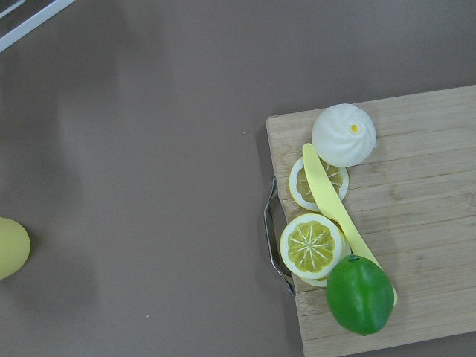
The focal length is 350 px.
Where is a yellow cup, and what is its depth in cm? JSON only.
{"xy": [13, 236], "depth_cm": 31.7}
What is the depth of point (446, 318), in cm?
33.0
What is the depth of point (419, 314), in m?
0.330
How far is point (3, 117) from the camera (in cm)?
35.9
